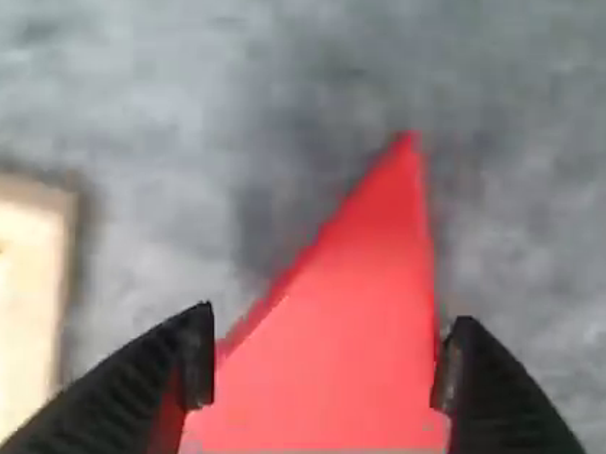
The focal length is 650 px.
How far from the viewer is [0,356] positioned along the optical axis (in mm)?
133

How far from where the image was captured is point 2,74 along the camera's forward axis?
0.344 feet

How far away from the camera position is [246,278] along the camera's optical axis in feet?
0.423

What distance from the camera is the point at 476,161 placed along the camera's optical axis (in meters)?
0.112

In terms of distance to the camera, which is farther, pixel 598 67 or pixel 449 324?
pixel 449 324

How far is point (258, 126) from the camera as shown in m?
0.109

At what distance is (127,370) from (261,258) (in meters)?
0.035

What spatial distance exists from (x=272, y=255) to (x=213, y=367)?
2.4 cm

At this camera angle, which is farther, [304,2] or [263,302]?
[263,302]

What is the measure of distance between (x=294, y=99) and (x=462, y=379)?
0.173 ft

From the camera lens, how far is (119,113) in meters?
0.109

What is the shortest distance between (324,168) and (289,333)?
3.5cm

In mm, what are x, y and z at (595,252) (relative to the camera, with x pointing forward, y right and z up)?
(122, 53, -5)

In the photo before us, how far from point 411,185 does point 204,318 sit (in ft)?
0.142

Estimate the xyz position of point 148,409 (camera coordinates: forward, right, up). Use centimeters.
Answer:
(9.6, -2.3, -2.7)

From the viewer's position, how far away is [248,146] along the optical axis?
112 mm

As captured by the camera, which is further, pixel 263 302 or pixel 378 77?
pixel 263 302

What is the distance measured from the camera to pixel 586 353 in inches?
5.40

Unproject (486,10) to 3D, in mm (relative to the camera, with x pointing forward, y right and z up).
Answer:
(98, 27, 32)

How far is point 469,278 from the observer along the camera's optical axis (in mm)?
127
